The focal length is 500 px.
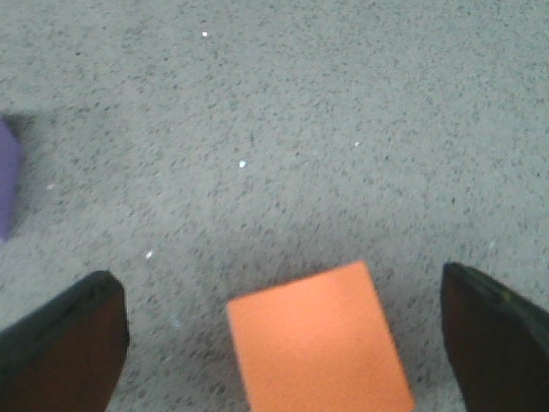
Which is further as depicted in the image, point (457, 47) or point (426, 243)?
point (457, 47)

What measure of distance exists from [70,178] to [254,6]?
6.84 inches

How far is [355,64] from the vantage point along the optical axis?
333 millimetres

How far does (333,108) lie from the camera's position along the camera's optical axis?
317 millimetres

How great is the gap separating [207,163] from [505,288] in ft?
0.73

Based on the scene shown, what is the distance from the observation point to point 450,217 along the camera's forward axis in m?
0.29

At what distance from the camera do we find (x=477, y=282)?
0.10 m

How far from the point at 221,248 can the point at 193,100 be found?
10.1 centimetres

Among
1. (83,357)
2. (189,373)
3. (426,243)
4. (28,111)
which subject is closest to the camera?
(83,357)

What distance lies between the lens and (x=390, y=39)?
0.34 metres

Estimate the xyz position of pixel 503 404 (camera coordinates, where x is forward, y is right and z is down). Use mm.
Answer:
(86, 39, 34)

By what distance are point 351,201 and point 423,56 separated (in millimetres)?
126

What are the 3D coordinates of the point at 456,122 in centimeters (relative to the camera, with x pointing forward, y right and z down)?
(31.7, 11.7, -5.4)

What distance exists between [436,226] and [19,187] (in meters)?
0.24

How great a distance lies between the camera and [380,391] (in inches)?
7.39

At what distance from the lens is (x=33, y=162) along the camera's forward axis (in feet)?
0.95

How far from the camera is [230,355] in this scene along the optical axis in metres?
0.25

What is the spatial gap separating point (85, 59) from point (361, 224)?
0.21m

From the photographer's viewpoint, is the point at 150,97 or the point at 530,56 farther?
the point at 530,56

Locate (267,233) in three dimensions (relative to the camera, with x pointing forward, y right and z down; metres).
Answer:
(0.279, -0.004, 0.016)

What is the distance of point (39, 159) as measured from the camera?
11.44 inches

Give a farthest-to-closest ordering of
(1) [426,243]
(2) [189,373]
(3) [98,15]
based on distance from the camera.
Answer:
(3) [98,15], (1) [426,243], (2) [189,373]

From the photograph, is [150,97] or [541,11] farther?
[541,11]
